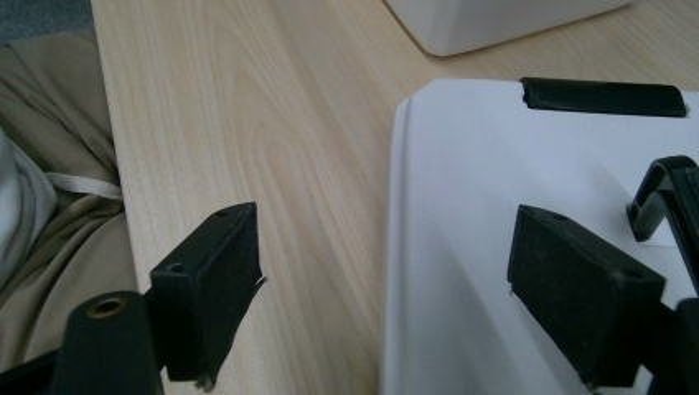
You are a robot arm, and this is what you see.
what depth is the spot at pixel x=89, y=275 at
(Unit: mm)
227 millimeters.
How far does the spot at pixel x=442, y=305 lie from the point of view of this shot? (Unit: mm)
I'd say 119 millimeters.
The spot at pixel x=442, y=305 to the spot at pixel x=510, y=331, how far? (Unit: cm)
It's about 2.3 centimeters.
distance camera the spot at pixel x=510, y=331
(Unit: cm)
Estimated at 11.5 centimeters.
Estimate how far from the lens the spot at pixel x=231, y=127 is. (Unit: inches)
Maybe 7.3 inches.
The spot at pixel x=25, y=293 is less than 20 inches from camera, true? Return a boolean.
True
